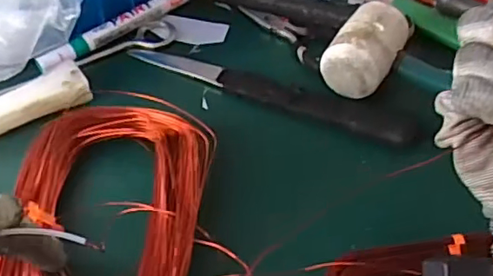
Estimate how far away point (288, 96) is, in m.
0.43
